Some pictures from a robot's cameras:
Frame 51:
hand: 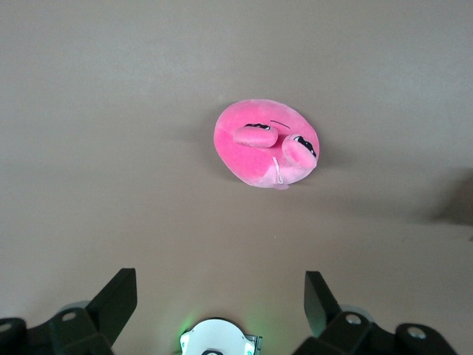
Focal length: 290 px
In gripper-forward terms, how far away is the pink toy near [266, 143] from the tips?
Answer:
24 cm.
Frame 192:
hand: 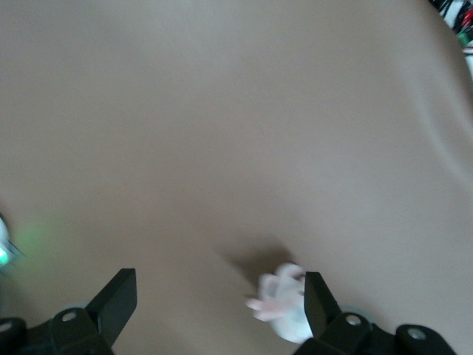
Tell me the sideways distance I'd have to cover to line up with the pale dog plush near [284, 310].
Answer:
Right: 10 cm.
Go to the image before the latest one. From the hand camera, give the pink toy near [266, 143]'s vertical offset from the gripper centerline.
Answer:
Up: 9 cm.
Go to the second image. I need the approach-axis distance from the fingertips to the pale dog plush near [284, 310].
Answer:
37 cm.
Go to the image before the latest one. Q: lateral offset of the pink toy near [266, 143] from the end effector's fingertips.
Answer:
Right: 5 cm.
